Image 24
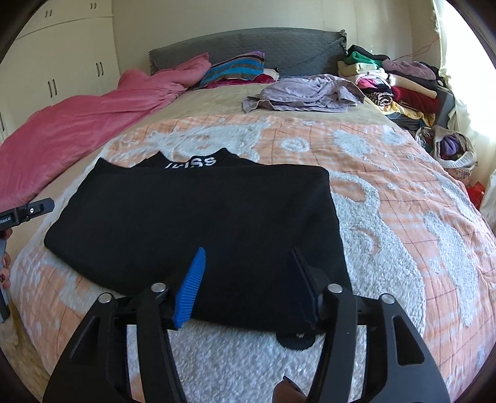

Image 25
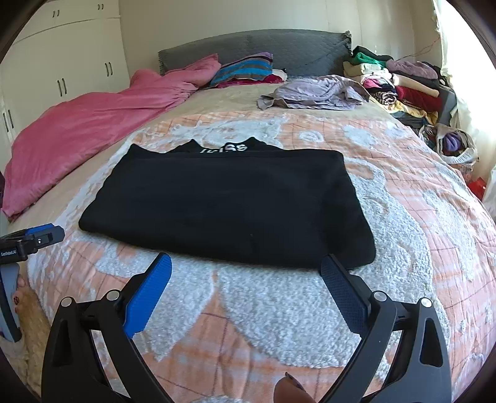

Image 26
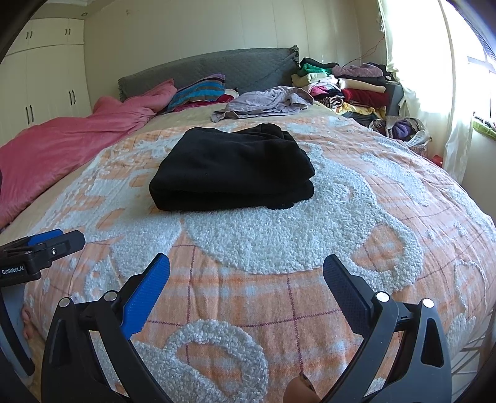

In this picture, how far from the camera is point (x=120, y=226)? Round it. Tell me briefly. The z-distance from the camera to point (x=120, y=226) is 20 cm.
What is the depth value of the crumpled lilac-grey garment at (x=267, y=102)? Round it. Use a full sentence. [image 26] The camera is separated from the crumpled lilac-grey garment at (x=267, y=102) by 80 cm.
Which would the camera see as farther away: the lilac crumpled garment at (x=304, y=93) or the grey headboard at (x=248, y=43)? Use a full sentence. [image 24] Between the lilac crumpled garment at (x=304, y=93) and the grey headboard at (x=248, y=43), the more distant from the lens is the grey headboard.
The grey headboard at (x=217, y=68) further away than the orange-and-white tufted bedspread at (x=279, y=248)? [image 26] yes
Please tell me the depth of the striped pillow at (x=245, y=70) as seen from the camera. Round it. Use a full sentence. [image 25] The camera sees the striped pillow at (x=245, y=70) at a depth of 136 cm.
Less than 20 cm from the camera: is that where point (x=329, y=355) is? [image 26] yes
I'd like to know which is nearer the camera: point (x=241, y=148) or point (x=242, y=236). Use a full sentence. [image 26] Out of point (x=241, y=148) and point (x=242, y=236), closest to the camera is point (x=242, y=236).
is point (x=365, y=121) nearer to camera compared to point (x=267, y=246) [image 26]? no
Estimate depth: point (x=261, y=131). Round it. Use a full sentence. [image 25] Seen from the camera, point (x=261, y=131) lies at a depth of 44 cm.
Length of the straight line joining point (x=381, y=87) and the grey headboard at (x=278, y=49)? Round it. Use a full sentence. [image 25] The real-world distance between point (x=381, y=87) and the grey headboard at (x=278, y=49) is approximately 105 cm.
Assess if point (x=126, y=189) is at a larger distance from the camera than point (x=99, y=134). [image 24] no
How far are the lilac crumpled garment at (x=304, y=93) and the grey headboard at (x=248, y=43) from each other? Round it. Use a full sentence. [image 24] The lilac crumpled garment at (x=304, y=93) and the grey headboard at (x=248, y=43) sit about 141 cm from each other.
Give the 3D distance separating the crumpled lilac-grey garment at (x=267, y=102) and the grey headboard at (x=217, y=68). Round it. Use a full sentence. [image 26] Taking depth into account, the crumpled lilac-grey garment at (x=267, y=102) and the grey headboard at (x=217, y=68) are 137 cm apart.
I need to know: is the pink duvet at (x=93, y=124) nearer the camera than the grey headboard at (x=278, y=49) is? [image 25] yes
